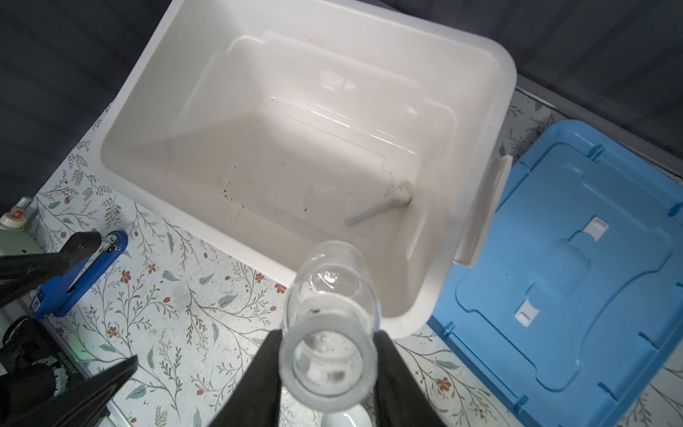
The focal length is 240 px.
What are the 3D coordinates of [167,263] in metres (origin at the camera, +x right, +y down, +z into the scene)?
(-0.254, 0.083, 0.378)

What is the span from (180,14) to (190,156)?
0.461 feet

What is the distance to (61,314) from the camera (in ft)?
1.242

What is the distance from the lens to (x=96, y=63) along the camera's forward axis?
1.451ft

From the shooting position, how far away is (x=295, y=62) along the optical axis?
0.304 m

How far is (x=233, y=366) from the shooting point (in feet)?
1.114

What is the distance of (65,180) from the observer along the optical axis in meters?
0.428

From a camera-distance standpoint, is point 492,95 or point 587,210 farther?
point 587,210

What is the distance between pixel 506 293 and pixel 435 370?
13.2 centimetres

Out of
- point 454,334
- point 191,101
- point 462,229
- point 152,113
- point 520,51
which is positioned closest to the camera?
point 462,229

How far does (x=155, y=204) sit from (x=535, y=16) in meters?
0.494

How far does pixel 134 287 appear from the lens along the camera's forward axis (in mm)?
377

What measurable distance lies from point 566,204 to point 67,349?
2.483 feet

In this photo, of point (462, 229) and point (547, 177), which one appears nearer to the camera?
point (462, 229)

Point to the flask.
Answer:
(333,288)

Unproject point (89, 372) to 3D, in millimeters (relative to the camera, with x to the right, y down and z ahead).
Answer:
(-363, 235, 362)

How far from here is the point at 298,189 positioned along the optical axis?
0.371 m

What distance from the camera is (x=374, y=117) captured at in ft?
1.097
